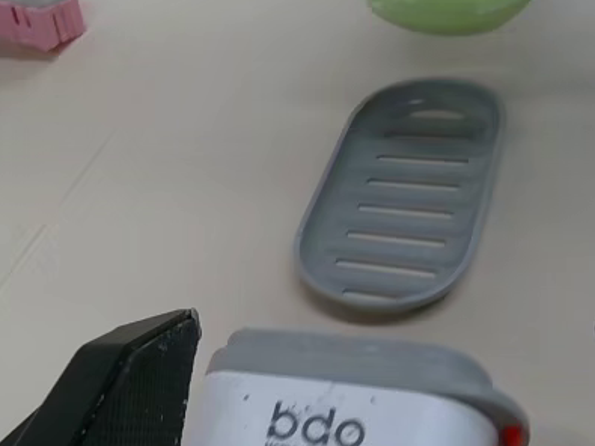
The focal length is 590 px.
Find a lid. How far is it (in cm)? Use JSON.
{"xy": [359, 360], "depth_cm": 12.5}
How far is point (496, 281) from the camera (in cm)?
16.6
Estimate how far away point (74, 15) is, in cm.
27.9
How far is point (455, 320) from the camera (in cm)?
16.1
